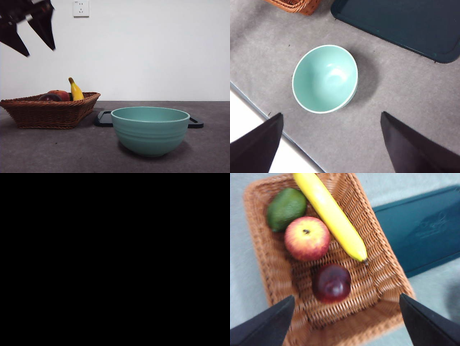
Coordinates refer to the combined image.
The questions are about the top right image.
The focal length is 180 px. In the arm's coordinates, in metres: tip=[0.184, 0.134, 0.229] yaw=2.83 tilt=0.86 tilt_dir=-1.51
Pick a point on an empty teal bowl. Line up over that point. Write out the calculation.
Empty teal bowl: at (325, 78)
Going straight down, the gripper lands at: (380, 140)
Error right in the picture ~ -0.096 m
Error up in the picture ~ 0.116 m
Picture right, in the arm's axes = (cos(yaw), sin(yaw)) = (cos(2.83), sin(2.83)) = (-0.952, 0.307)
Picture up, in the arm's axes = (-sin(yaw), cos(yaw)) = (-0.307, -0.952)
Move = error right * picture right + error up * picture up = -0.096 * (-0.952, 0.307) + 0.116 * (-0.307, -0.952) = (0.056, -0.140) m
Target = tip + move = (0.184, 0.134) + (0.056, -0.140) = (0.240, -0.006) m
Distance to move = sqrt(0.056**2 + (-0.140)**2) = 0.151 m
Lined up before moving (within 0.02 m)? 0.151 >= 0.02, so no
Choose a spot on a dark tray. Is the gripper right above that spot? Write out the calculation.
Dark tray: at (403, 12)
Going straight down, the gripper lands at: (380, 140)
Error right in the picture ~ 0.065 m
Error up in the picture ~ 0.227 m
Picture right, in the arm's axes = (cos(yaw), sin(yaw)) = (cos(2.83), sin(2.83)) = (-0.952, 0.307)
Picture up, in the arm's axes = (-sin(yaw), cos(yaw)) = (-0.307, -0.952)
Move = error right * picture right + error up * picture up = 0.065 * (-0.952, 0.307) + 0.227 * (-0.307, -0.952) = (-0.132, -0.196) m
Target = tip + move = (0.184, 0.134) + (-0.132, -0.196) = (0.052, -0.062) m
Distance to move = sqrt((-0.132)**2 + (-0.196)**2) = 0.236 m
Lined up (within 0.02 m)? 0.236 >= 0.02, so no
